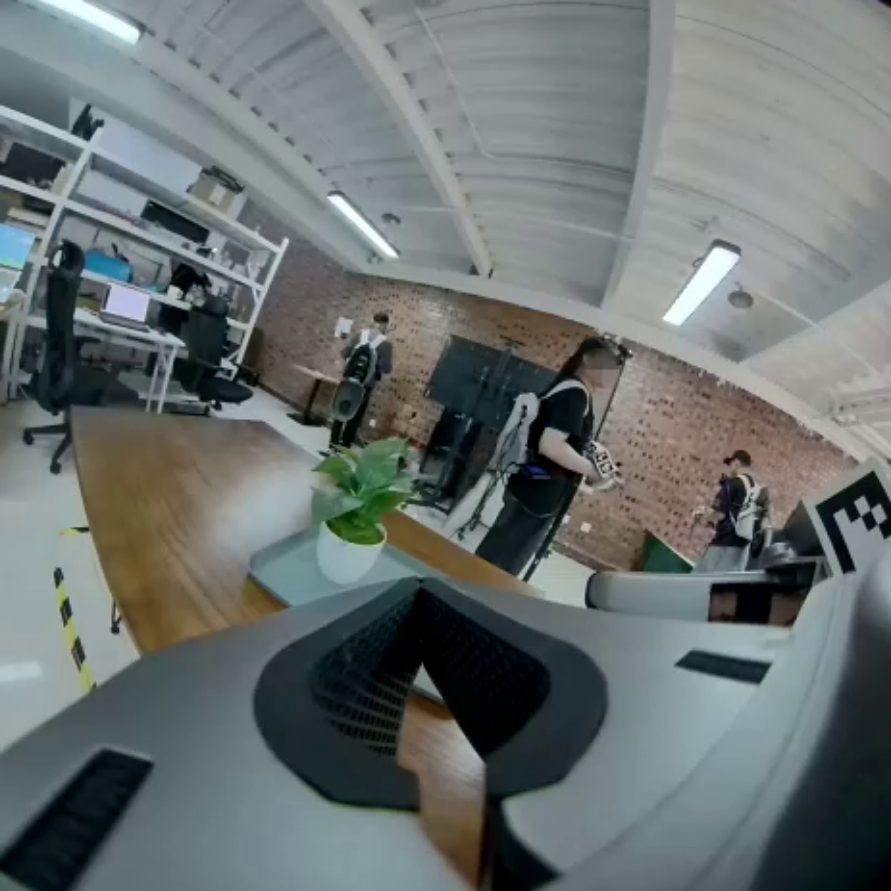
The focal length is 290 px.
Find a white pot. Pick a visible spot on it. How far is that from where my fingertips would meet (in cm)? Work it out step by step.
Where the fingertips would meet: pixel (441, 561), depth ≈ 11.0 cm
White pot: pixel (343, 562), depth ≈ 38.1 cm
Ahead = object depth - fingertip depth = 38.1 - 11.0 = 27.1 cm
Right of the fingertips ≈ -11.7 cm
Down from the fingertips ≈ 13.7 cm
Straight-line distance = sqrt(ahead^2 + right^2 + down^2) = sqrt(27.1^2 + (-11.7)^2 + 13.7^2) = 32.5 cm
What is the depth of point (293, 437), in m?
3.24
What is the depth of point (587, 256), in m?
2.56
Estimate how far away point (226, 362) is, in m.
2.51
